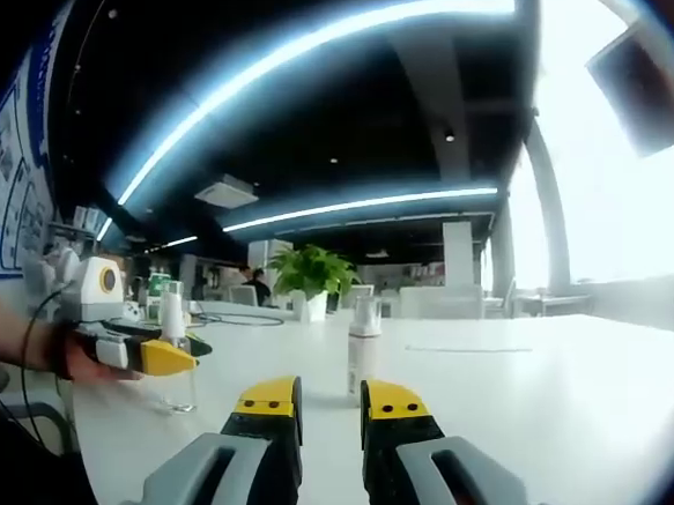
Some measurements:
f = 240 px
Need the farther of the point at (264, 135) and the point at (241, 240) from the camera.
point at (241, 240)
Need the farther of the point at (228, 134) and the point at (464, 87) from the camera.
point at (228, 134)
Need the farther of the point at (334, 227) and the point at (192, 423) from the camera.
point at (334, 227)
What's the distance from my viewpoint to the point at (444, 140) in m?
2.61
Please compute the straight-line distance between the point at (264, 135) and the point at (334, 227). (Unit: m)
2.79
